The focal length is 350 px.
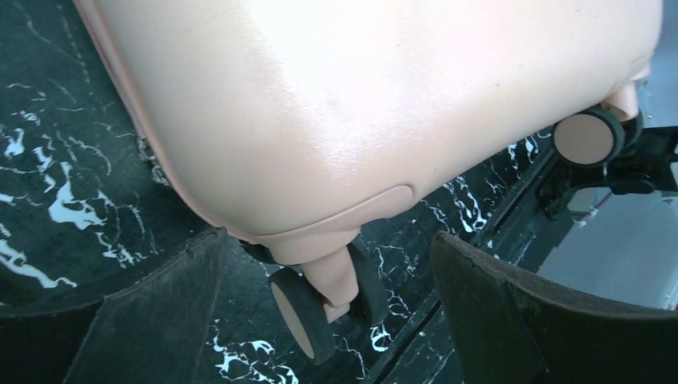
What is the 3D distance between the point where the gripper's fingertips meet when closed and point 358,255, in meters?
0.036

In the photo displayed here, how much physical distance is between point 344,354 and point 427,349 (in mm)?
133

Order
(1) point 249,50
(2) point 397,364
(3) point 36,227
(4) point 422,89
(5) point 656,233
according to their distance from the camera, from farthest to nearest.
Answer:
(5) point 656,233
(2) point 397,364
(3) point 36,227
(4) point 422,89
(1) point 249,50

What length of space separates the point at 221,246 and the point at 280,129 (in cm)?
5.6

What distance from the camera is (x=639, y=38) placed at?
23.8 centimetres

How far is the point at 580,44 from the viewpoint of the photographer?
0.201m

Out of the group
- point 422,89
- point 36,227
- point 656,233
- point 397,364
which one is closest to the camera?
point 422,89

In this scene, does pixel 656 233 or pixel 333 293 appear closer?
pixel 333 293

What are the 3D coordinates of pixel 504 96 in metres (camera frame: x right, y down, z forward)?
(0.088, -0.051, 0.176)

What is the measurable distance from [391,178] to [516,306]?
0.080m

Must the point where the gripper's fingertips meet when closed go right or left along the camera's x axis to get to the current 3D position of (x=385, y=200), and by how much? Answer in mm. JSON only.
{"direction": "right", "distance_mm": 26}

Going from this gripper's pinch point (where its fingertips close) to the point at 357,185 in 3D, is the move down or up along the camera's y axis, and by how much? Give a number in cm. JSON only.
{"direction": "up", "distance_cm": 2.2}

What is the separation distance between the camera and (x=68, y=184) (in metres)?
0.281

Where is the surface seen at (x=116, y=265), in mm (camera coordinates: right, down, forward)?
(-189, 61, 299)

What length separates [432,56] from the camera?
0.495ft

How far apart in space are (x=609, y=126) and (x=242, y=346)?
1.288 feet

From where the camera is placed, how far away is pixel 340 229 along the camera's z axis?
0.149m

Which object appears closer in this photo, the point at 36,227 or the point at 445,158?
the point at 445,158

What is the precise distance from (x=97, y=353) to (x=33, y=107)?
292 millimetres

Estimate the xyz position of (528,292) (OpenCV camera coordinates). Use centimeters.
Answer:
(4.5, 2.2, 7.9)

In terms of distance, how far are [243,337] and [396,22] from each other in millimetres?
326

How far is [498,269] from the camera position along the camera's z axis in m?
0.097

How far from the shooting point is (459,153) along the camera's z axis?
0.571 ft

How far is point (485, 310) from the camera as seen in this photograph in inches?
3.80

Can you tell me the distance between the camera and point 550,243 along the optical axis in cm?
58.1

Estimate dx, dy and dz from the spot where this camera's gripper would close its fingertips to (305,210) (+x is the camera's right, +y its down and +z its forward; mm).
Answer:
(-8, -12, -10)
